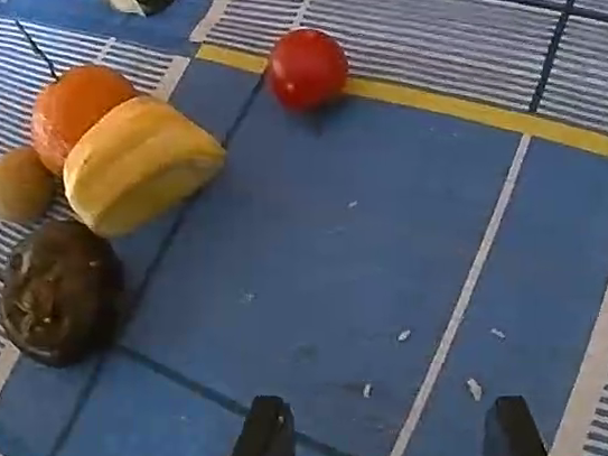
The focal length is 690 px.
Sliding the dark wrinkled fruit at <64, 292> straight sideways in the image until it meets the red tomato at <308, 68>, which direction would it travel: right or left?
1: right 2: left
1: right
Does nudging the dark wrinkled fruit at <64, 292> on its left side, as the camera sees it, move it closer or farther, relative to the red tomato at <308, 68>?
1: closer 2: farther
1: closer
